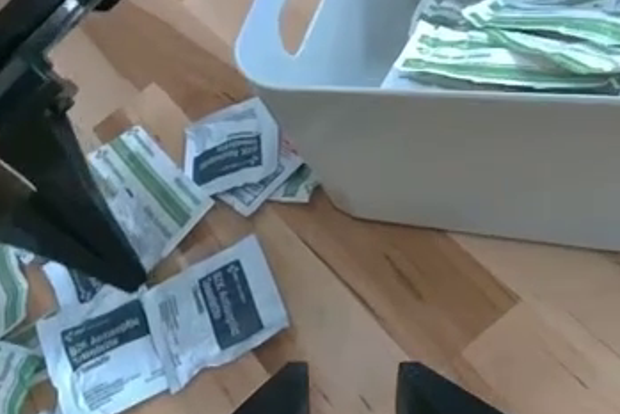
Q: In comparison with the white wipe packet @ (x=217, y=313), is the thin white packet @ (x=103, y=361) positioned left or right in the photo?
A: left
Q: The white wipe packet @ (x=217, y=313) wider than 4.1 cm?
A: yep
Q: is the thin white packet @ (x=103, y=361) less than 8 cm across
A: yep
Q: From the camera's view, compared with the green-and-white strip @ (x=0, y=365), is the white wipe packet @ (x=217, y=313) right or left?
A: right
